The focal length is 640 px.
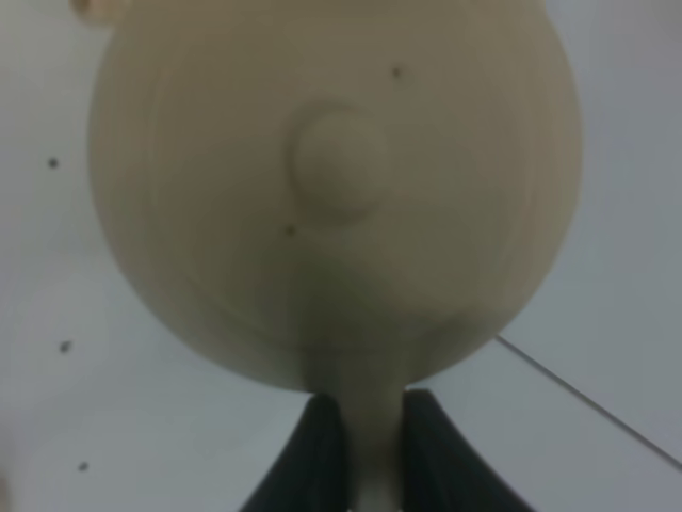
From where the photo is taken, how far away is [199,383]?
0.293m

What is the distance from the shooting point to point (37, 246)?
217mm

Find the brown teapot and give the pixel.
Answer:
(331, 192)

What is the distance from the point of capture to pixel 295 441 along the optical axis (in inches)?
3.77

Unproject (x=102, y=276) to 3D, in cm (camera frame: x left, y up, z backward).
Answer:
(8.7, -0.6, -23.7)

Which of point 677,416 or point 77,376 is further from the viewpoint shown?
point 677,416

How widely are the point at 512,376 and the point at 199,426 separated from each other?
0.168 metres

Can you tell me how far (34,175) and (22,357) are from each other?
2.72 inches

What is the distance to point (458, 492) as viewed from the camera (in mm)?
82

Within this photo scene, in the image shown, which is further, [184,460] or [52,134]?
[184,460]

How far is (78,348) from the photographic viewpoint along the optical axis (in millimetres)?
244

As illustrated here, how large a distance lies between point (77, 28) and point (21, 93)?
25 mm

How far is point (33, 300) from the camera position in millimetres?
224

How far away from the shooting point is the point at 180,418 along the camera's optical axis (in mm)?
295

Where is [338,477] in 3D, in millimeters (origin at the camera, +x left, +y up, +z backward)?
(0, -33, -98)

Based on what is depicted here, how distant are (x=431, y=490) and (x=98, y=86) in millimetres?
162

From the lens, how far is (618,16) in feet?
1.011
